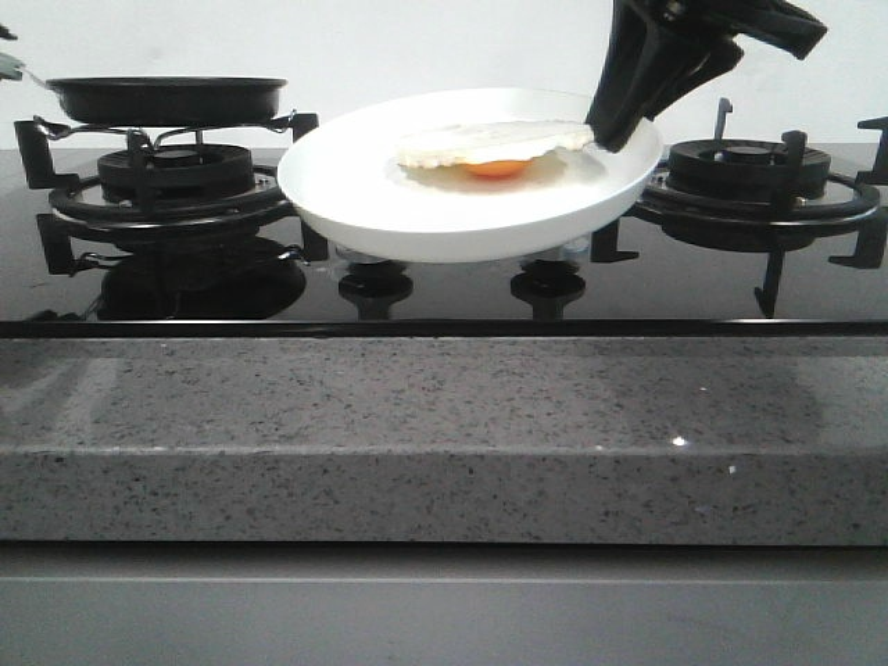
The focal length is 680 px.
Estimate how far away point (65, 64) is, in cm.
76.5
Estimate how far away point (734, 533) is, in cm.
24.3
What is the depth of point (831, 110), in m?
0.765
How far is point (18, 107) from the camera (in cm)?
78.6
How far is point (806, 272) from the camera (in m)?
0.833
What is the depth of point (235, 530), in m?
0.247
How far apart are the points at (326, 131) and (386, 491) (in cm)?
22.3
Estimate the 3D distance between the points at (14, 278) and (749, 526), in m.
0.907
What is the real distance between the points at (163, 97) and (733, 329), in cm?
37.1
